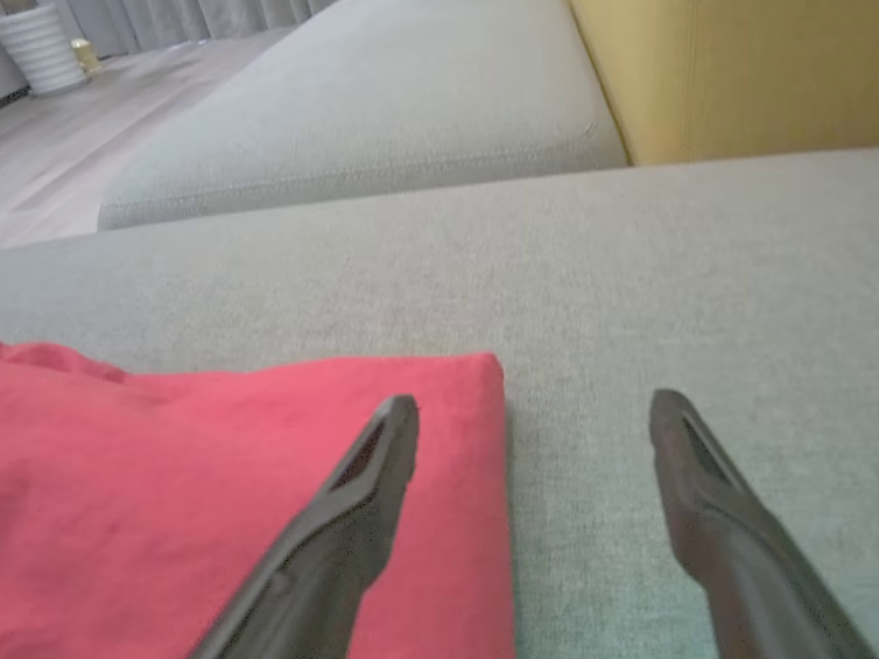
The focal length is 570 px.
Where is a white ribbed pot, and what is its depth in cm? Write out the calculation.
Position in the image: (40, 43)
Endpoints: (13, 61), (67, 36)
Span in pixels = √((67 - 13)² + (61 - 36)²) = 60 px
Real span ≈ 27.8 cm
Depth = focal length × real span / span in pixels = 570 × 27.8 / 60 = 264.1 cm
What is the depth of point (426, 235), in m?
0.326
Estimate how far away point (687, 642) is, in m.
0.149
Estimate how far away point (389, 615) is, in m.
0.135
